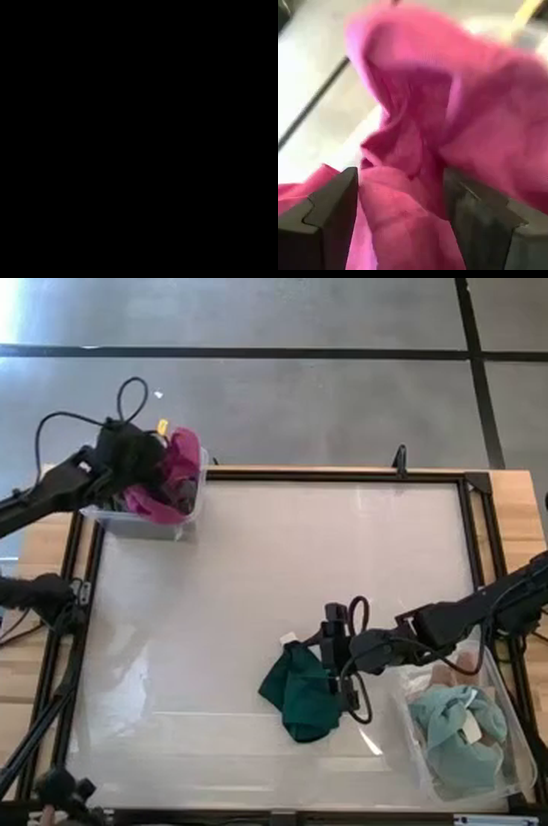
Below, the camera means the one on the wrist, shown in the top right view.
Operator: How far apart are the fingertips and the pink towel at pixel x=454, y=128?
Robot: 1.3 inches
